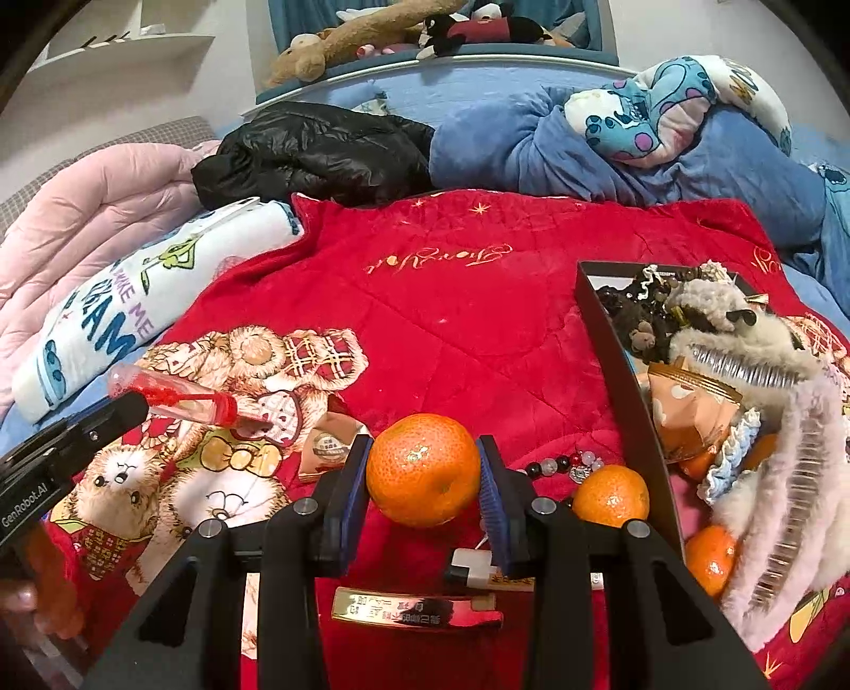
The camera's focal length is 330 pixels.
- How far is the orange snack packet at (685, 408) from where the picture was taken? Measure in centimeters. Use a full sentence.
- The range from the camera to the orange snack packet at (685, 408) is 11.1cm.
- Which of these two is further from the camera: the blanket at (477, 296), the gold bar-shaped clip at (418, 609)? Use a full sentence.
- For the blanket at (477, 296) versus the gold bar-shaped clip at (418, 609), the deeper object is the blanket.
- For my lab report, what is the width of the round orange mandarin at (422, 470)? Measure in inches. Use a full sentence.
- To grasp the round orange mandarin at (422, 470), the gripper must open about 1.4in.
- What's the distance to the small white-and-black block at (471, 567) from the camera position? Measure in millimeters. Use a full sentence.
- The small white-and-black block at (471, 567) lies at roughly 124mm from the camera.
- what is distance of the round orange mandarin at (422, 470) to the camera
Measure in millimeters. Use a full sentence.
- The distance between the lens and the round orange mandarin at (422, 470) is 95mm.
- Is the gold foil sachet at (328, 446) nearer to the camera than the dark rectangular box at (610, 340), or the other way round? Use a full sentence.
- Out of the dark rectangular box at (610, 340) and the gold foil sachet at (328, 446), closest to the camera is the gold foil sachet.
